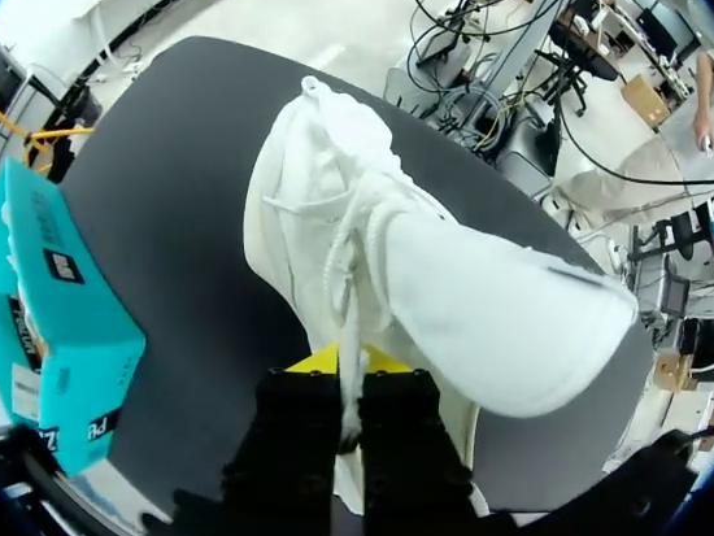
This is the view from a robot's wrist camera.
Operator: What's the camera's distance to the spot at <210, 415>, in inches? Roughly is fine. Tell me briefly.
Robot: In camera coordinates, the spot at <210, 415> has a depth of 10 inches.
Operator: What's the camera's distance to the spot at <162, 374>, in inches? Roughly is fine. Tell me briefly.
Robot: In camera coordinates, the spot at <162, 374> has a depth of 10 inches.
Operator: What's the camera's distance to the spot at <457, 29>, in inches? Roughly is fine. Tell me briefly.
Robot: In camera coordinates, the spot at <457, 29> has a depth of 27 inches.
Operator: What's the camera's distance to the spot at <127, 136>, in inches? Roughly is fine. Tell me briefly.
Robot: In camera coordinates, the spot at <127, 136> has a depth of 11 inches.
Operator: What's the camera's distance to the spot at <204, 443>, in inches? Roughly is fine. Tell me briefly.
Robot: In camera coordinates, the spot at <204, 443> has a depth of 9 inches.
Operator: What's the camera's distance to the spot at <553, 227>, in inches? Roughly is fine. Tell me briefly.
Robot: In camera coordinates, the spot at <553, 227> has a depth of 12 inches.
